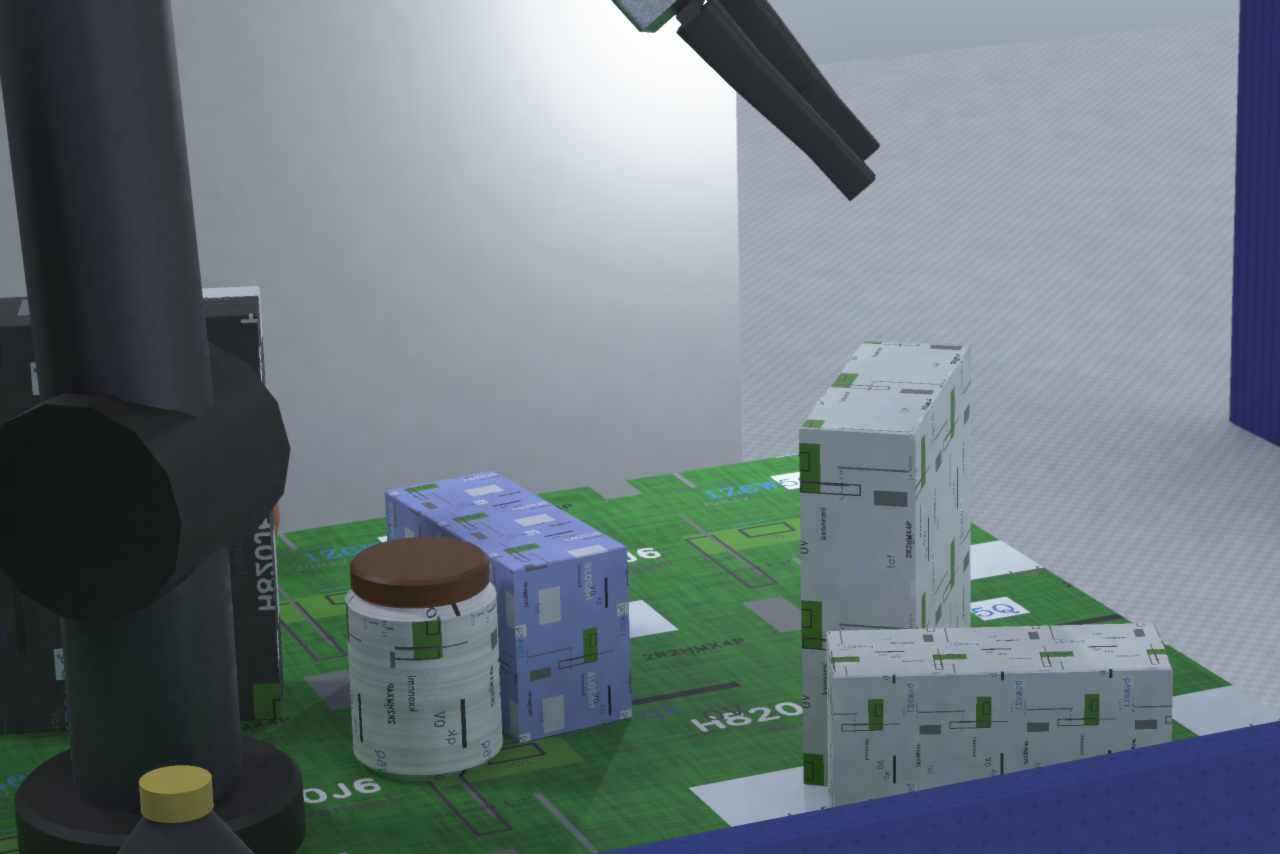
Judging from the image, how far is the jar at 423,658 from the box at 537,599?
approx. 8 centimetres
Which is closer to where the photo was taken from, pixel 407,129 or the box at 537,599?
the box at 537,599
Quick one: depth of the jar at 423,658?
approx. 175 centimetres
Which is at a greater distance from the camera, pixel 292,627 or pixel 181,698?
pixel 292,627
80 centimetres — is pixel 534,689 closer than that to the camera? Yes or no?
no
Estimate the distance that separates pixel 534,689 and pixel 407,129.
approx. 63 centimetres
